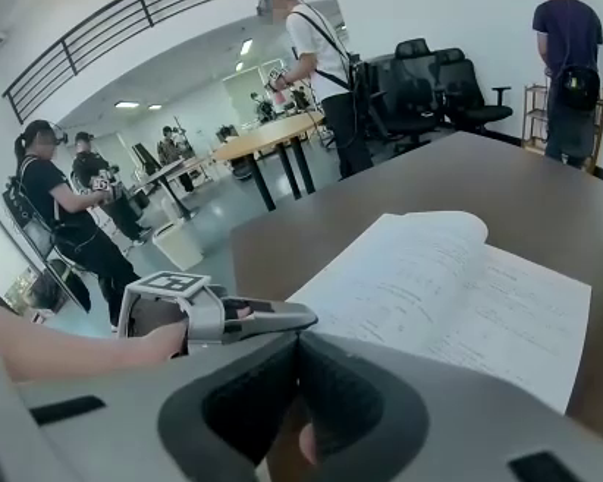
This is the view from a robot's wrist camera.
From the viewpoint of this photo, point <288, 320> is 0.2 m away.
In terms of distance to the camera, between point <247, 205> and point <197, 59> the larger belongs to point <197, 59>.
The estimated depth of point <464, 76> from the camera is 1.7 m.
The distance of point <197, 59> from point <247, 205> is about 3.3 m.
